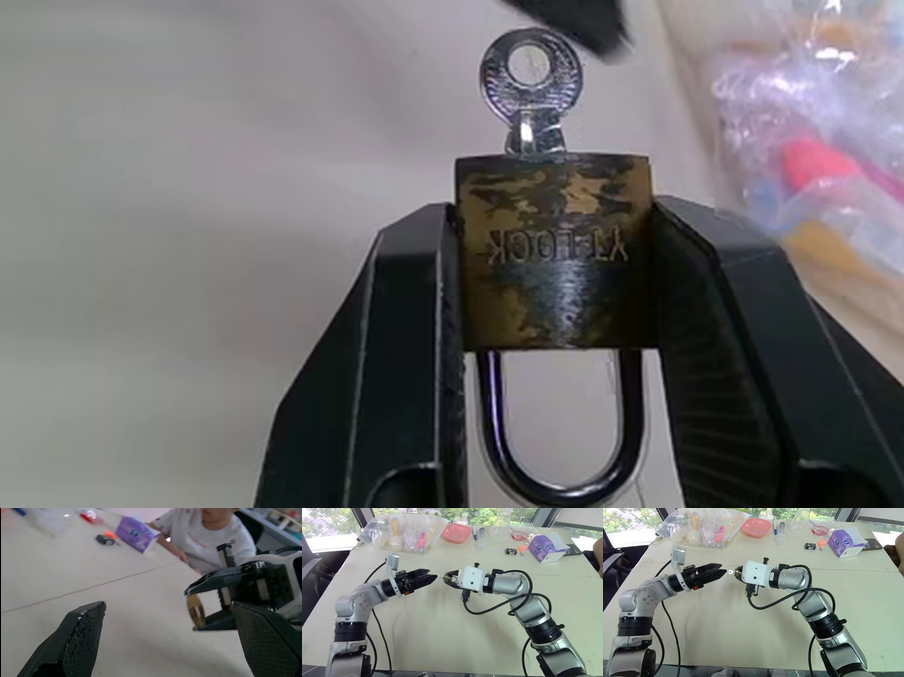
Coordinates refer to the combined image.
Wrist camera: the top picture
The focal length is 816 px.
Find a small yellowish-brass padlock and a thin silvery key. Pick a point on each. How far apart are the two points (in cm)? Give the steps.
Small yellowish-brass padlock: at (550, 245), depth ≈ 9.4 cm
Thin silvery key: at (528, 89), depth ≈ 10.6 cm
Gap across the image ≈ 2.0 cm
Depth gap = 10.6 − 9.4 = 1.2 cm
Total distance = √(gap across the image² + depth gap²) = √(2.0² + 1.2²) = 2.3 cm
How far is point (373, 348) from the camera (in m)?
0.07
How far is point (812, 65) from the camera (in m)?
0.48
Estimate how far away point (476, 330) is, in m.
0.09
